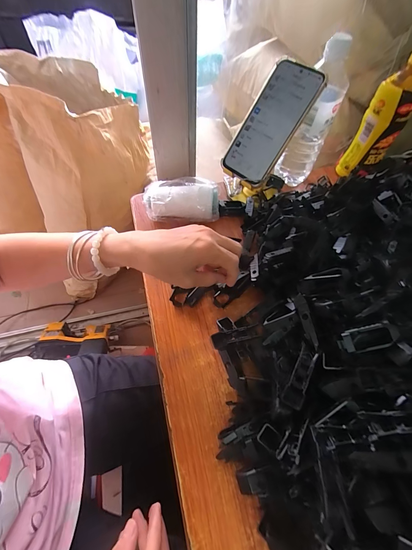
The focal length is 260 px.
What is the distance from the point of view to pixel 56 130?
579mm

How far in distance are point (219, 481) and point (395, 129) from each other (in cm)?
56.5

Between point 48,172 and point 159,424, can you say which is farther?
point 48,172

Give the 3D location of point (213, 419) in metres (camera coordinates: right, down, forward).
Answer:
(0.008, 0.160, 0.283)

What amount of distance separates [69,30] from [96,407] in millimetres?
1112

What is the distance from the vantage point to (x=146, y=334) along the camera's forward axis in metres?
0.944

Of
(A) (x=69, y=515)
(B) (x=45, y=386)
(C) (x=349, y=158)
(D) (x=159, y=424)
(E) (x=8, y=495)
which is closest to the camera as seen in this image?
(E) (x=8, y=495)

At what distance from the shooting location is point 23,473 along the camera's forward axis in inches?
10.75

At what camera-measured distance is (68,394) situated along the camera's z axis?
1.223 ft

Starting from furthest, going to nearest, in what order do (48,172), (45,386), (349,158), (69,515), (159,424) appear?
(48,172), (349,158), (159,424), (45,386), (69,515)

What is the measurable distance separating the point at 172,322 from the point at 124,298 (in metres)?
0.700

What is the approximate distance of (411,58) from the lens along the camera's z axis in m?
0.374

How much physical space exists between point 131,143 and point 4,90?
269 millimetres

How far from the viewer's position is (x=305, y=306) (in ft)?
0.970

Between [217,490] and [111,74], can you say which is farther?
[111,74]

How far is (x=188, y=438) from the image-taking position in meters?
0.270

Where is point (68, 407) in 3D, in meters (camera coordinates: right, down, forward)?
(-0.193, 0.185, 0.359)

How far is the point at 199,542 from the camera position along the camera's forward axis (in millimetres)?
230

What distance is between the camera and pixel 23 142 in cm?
66.1

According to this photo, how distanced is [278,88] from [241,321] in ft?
1.118

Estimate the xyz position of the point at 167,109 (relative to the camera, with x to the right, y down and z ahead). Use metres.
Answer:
(-0.057, -0.244, 0.377)

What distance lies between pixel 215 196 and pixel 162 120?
0.137 m

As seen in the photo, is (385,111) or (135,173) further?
(135,173)
